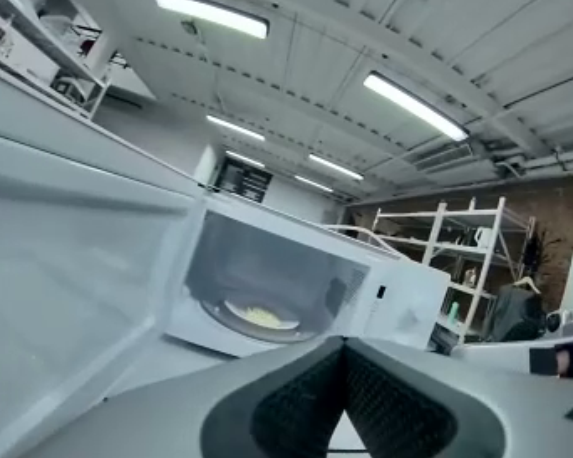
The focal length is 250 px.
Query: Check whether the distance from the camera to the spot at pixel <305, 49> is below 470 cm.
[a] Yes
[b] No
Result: [a]
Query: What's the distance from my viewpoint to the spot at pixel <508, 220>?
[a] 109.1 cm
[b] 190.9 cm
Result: [b]
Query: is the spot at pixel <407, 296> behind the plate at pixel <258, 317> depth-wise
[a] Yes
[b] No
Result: [b]
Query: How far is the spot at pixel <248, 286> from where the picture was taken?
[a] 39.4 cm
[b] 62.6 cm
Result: [b]
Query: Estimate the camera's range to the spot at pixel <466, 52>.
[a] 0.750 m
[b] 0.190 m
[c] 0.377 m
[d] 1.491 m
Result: [d]
